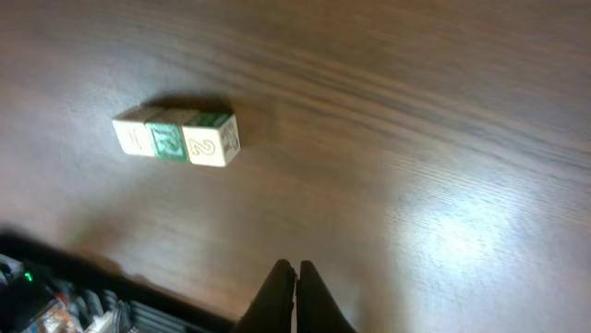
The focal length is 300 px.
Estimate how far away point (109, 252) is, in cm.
39.2
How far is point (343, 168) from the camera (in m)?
0.231
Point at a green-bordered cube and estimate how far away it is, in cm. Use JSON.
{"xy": [162, 125], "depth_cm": 21.8}
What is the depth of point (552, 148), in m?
0.183
